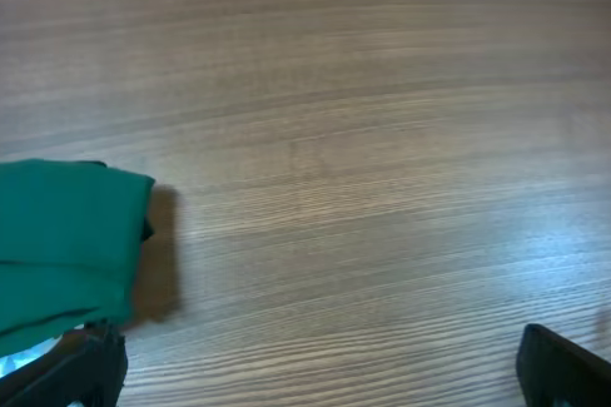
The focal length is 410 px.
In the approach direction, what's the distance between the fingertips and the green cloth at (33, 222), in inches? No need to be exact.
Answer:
9 inches
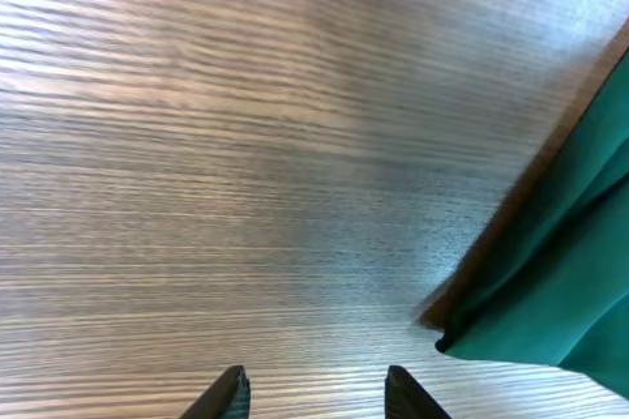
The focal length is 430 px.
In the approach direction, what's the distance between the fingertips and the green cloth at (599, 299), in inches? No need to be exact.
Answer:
5 inches
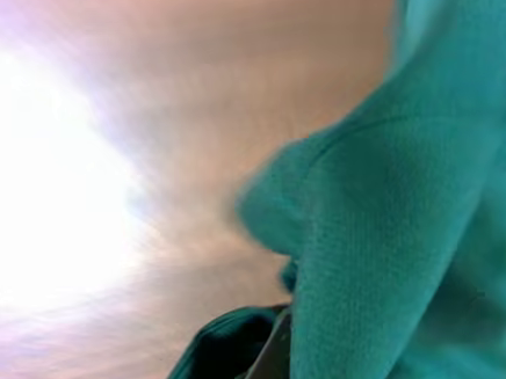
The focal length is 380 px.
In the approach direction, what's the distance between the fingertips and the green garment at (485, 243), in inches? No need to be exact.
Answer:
9 inches
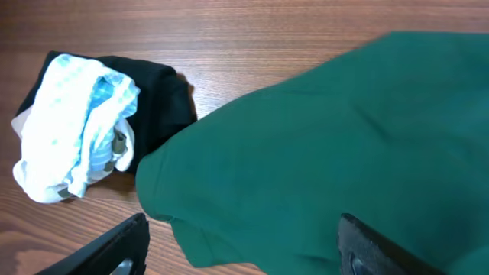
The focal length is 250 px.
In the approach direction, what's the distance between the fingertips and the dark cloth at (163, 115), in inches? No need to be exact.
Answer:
10 inches
